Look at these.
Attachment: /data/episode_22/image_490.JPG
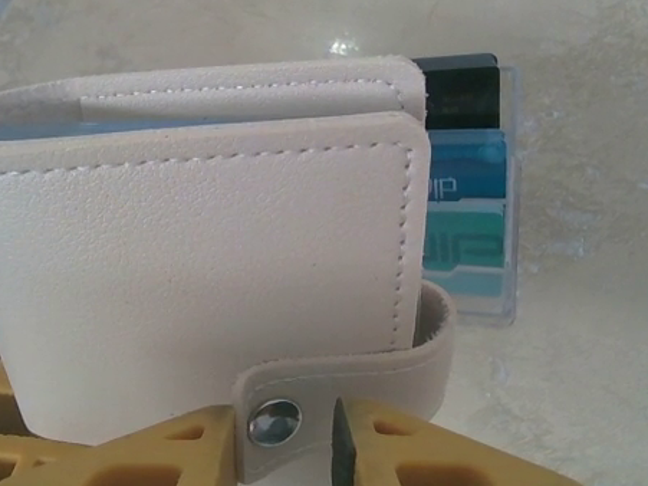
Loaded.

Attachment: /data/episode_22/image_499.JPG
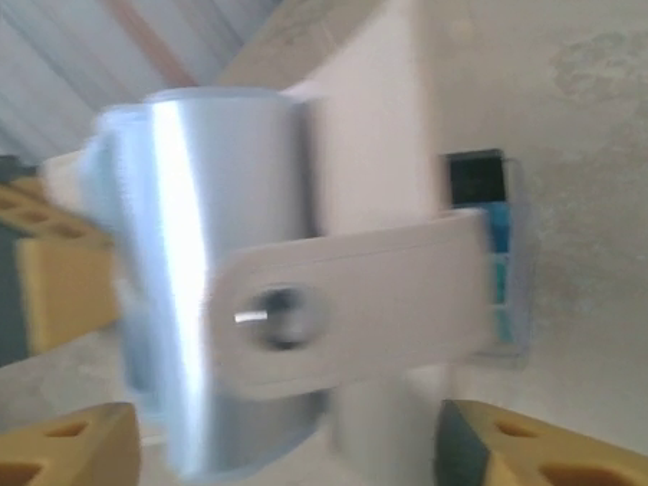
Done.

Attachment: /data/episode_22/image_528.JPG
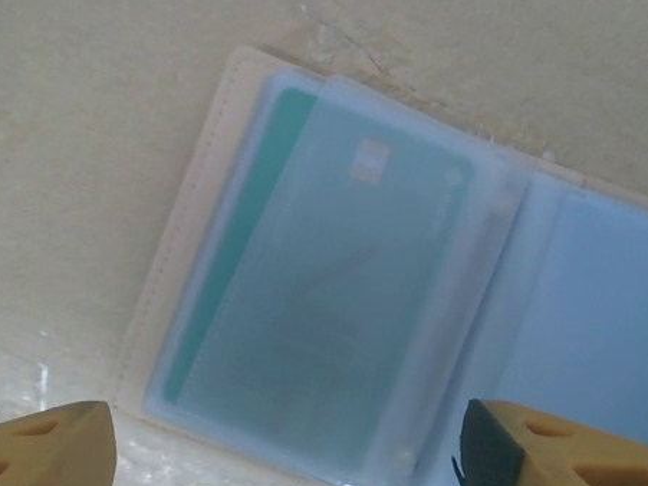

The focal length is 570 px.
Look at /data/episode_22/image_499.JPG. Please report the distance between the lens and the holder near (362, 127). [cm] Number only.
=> 12.0
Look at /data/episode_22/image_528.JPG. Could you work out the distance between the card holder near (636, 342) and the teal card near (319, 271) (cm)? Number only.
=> 8.6
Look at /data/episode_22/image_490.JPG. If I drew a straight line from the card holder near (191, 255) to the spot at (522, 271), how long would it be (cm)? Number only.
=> 26.6
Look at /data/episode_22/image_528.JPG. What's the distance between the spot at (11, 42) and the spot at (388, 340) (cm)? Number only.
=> 13.4
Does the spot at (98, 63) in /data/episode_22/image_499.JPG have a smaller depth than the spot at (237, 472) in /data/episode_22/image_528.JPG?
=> no
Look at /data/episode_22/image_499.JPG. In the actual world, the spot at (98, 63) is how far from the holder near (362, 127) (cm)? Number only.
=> 70.3
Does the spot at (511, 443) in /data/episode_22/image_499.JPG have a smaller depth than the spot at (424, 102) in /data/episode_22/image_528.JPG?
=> yes
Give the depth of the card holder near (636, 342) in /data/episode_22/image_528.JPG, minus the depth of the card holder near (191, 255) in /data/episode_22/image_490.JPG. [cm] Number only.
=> 7.7
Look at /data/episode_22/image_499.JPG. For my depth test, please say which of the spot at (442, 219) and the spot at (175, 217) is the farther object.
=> spot at (175, 217)
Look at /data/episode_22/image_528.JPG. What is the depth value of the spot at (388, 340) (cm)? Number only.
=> 15.1
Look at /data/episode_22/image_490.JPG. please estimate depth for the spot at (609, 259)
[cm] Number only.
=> 30.2
